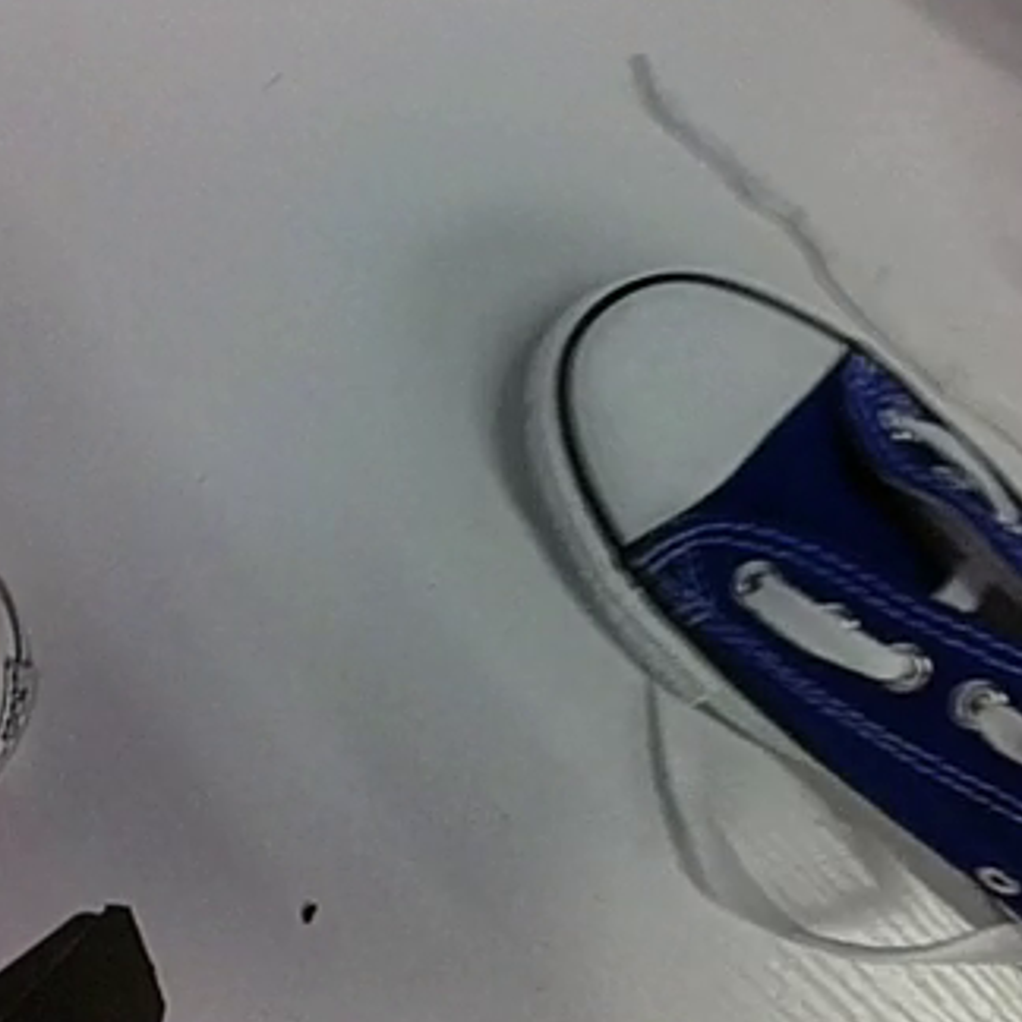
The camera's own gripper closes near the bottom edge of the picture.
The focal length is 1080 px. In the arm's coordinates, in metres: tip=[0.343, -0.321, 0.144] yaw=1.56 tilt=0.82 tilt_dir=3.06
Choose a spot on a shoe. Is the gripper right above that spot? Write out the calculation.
Shoe: at (809, 553)
Spot straight below the gripper: (566, 900)
Offset right in the image ≈ 0.045 m
Offset up in the image ≈ 0.069 m
Image right, in the arm's axes = (cos(yaw), sin(yaw)) = (cos(1.56), sin(1.56)) = (0.011, 1.000)
Image up, in the arm's axes = (-sin(yaw), cos(yaw)) = (-1.000, 0.011)
Move = offset right × image right + offset up × image up = 0.045 × (0.011, 1.000) + 0.069 × (-1.000, 0.011) = (-0.069, 0.046) m
New position = tip + move = (0.343, -0.321) + (-0.069, 0.046) = (0.274, -0.275) m
Length of the move = √((-0.069)² + 0.046²) = 0.083 m
Lined up (within 0.02 m)? 0.083 ≥ 0.02, so no
